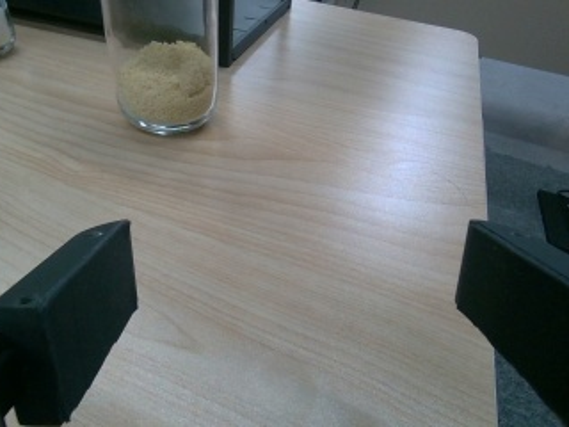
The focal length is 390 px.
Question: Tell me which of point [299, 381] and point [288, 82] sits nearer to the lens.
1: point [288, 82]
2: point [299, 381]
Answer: 2

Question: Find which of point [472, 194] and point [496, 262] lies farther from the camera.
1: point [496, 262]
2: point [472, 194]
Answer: 2

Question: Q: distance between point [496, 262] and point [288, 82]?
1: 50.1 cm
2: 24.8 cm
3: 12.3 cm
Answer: 2

